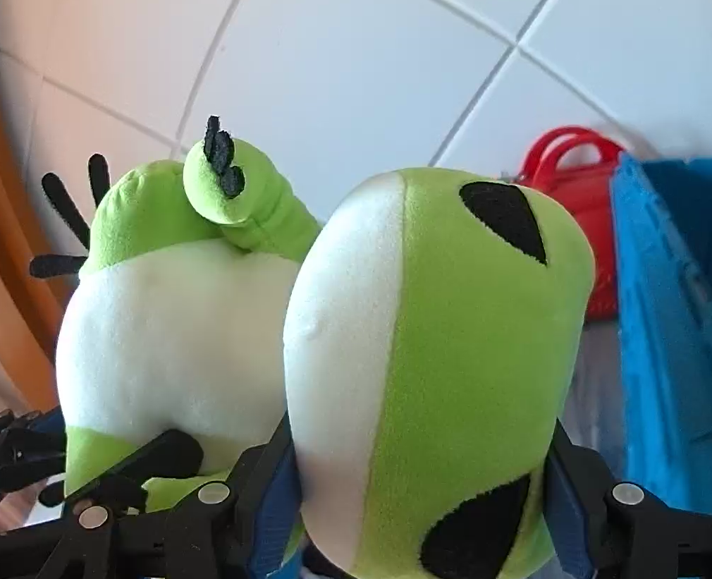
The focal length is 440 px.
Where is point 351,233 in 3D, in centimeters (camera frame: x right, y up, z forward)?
(-0.1, 1.2, 9.2)

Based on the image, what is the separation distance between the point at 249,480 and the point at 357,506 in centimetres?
2.4

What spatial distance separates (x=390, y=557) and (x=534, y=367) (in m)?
0.056

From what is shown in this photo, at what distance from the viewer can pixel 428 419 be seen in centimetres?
8.2

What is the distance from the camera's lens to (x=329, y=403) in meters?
0.089

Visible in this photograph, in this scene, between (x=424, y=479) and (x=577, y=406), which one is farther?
(x=577, y=406)

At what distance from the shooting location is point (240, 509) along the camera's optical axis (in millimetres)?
74

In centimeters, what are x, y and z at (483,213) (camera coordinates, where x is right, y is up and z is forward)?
(2.7, 1.6, 8.8)

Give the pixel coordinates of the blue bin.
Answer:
(677, 349)

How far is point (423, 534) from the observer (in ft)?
0.282

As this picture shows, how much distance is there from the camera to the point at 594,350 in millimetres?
556

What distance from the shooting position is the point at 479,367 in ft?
0.266

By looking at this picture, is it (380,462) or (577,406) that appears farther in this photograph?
(577,406)

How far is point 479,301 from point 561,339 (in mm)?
21

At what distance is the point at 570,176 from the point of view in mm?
515

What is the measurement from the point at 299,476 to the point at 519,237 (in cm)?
7.5

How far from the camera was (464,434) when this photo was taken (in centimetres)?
8.2
